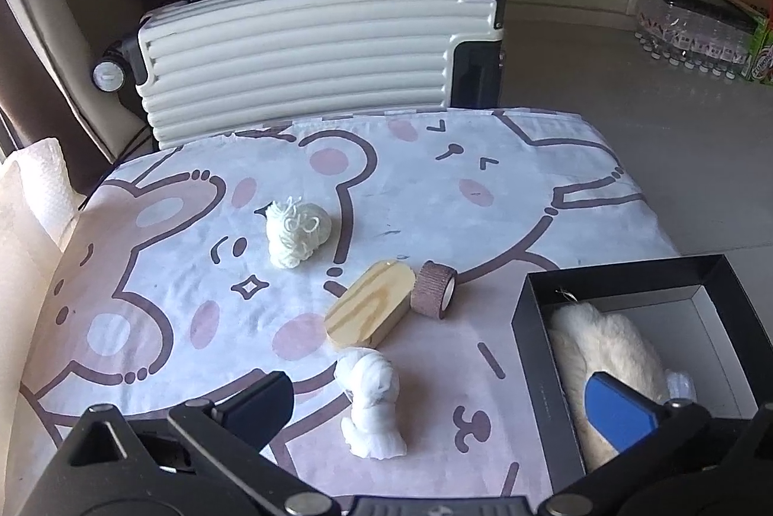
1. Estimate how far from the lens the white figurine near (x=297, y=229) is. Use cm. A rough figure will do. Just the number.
38
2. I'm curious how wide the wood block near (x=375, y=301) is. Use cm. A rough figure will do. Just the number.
5
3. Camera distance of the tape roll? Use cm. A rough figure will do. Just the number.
35
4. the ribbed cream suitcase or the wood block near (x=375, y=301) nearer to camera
wood block
